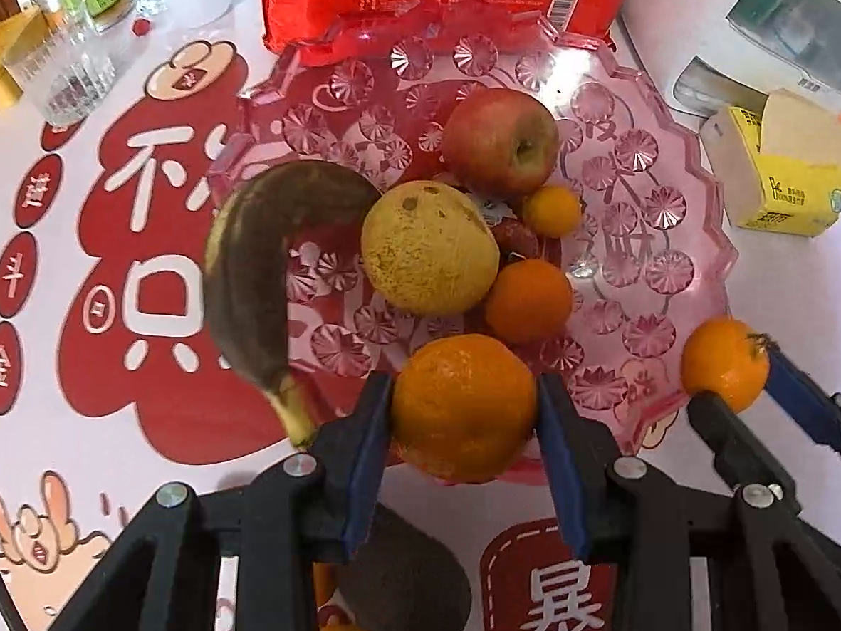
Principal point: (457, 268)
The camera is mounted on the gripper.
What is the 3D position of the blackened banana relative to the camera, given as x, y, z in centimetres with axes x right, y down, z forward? (-6.7, -0.4, 13.9)
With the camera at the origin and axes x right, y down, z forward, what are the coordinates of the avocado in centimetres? (-2.2, 13.3, 14.5)
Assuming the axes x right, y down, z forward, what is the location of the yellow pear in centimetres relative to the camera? (-1.2, -1.1, 17.7)
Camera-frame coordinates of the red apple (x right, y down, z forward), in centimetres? (2.2, -6.9, 22.2)
